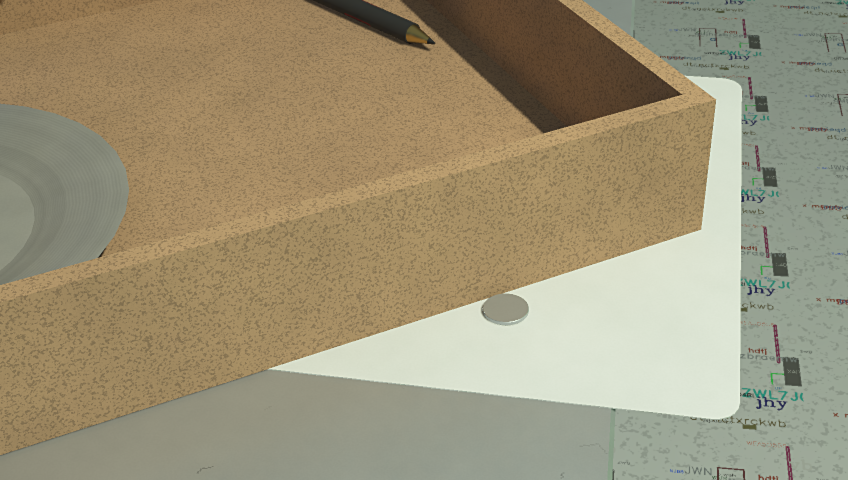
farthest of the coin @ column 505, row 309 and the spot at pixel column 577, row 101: spot at pixel column 577, row 101
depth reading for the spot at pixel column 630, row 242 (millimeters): 637
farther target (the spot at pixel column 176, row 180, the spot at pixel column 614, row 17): spot at pixel column 614, row 17
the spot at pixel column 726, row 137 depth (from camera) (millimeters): 725
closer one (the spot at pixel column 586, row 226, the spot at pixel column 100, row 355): spot at pixel column 100, row 355
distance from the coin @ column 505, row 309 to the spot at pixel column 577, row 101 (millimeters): 161
